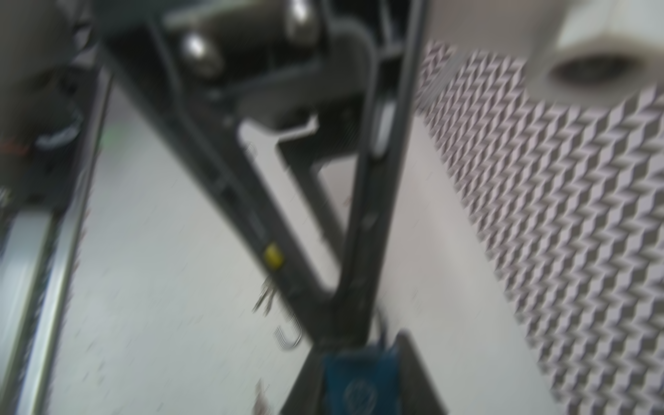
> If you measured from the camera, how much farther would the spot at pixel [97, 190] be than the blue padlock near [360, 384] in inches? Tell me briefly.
The spot at pixel [97, 190] sits 7.5 inches further back.
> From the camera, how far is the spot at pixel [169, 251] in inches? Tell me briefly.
Estimated at 10.3 inches.
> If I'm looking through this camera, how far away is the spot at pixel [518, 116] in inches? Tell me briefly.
Depth: 21.7 inches.
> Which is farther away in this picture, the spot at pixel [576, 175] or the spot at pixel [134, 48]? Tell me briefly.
The more distant is the spot at pixel [576, 175].
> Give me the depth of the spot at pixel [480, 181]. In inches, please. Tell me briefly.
The spot at pixel [480, 181] sits about 24.7 inches away.
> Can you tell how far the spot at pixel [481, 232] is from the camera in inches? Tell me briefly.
Approximately 24.5 inches.
